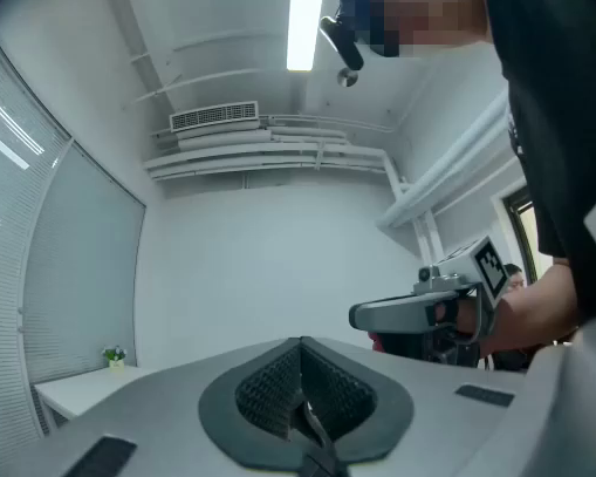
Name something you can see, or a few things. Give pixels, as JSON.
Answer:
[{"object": "small plant", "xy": [115, 356]}]

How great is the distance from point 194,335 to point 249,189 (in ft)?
5.917

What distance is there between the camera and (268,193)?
7.184 feet

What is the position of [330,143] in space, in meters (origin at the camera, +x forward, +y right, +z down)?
(2.016, 0.388, -1.155)

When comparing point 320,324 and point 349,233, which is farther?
point 349,233

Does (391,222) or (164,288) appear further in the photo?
(391,222)

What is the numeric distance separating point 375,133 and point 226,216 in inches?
91.18

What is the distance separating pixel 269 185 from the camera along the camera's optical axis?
2240 mm

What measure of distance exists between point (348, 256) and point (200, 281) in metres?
1.664

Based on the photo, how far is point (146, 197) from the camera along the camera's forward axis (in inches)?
65.50

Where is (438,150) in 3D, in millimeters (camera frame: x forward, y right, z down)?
(1611, 1578, -1045)

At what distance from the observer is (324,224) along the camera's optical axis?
2104 mm

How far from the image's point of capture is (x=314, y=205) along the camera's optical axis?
7.175 ft

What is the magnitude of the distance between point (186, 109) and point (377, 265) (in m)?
2.771

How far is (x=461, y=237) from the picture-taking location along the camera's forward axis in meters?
1.606

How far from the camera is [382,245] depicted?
2.081 metres

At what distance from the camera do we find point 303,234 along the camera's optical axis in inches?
79.85
